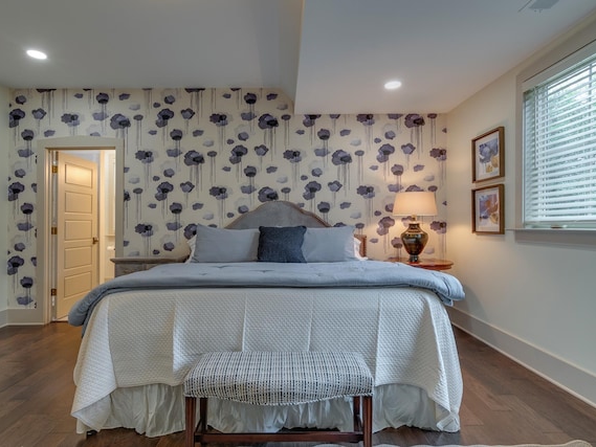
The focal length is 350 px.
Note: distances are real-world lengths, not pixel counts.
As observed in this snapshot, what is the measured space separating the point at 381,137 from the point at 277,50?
4.98 ft

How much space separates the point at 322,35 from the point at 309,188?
1777 mm

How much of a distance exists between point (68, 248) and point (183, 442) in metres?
3.20

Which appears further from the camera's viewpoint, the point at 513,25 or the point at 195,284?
the point at 513,25

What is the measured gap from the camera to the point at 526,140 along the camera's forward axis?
2686 mm

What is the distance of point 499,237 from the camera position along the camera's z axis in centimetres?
299

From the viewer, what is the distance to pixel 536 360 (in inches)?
98.8

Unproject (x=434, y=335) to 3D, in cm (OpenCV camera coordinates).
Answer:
(65, 54, 171)

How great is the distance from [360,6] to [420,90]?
4.79 ft

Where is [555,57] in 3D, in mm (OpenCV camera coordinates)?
(1700, -1102, 2395)

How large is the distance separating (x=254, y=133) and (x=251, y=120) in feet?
0.45

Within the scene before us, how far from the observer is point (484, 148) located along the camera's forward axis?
3.16 m

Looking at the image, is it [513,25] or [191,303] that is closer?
[191,303]

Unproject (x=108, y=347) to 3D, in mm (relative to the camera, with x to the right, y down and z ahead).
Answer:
(-923, 601, 1662)

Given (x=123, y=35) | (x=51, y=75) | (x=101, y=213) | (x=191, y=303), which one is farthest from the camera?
(x=101, y=213)

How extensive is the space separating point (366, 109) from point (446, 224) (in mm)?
1523

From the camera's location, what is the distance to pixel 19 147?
3.61m

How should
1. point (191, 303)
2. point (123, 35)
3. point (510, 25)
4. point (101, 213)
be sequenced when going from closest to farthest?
point (191, 303) < point (510, 25) < point (123, 35) < point (101, 213)

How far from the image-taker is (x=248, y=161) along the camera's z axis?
3.73 m

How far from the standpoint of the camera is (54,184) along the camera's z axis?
3722 millimetres

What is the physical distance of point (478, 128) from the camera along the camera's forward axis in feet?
10.8

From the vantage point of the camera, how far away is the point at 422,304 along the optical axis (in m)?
1.77

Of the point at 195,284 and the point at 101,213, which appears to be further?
the point at 101,213
